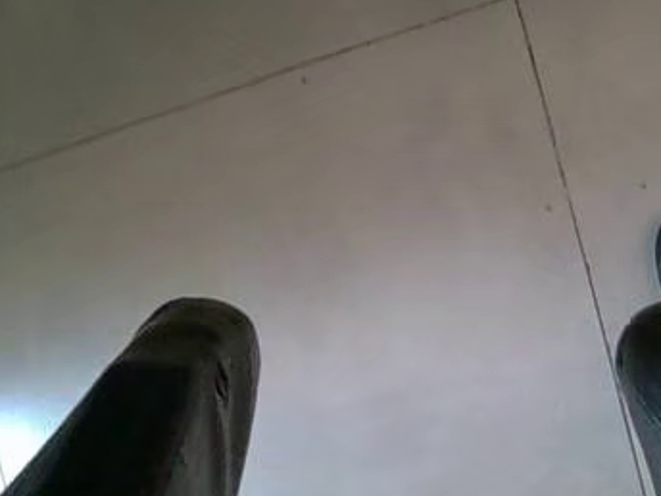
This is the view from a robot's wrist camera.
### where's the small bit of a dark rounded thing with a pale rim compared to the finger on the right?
it's just above the right finger, at the right edge of the view.

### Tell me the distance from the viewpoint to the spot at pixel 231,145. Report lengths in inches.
26.7 inches

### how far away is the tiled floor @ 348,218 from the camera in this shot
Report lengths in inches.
25.7 inches

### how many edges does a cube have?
12 edges

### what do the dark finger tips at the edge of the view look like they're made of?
they look like black rubber or a soft plastic.

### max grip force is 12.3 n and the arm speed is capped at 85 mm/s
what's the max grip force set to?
12.3 n

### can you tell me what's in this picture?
a pale, smooth surface with thin dark seam lines and a few tiny specks, with two dark gripper fingers poking in from the bottom left and the right, and a bright patch of light at the lower left.

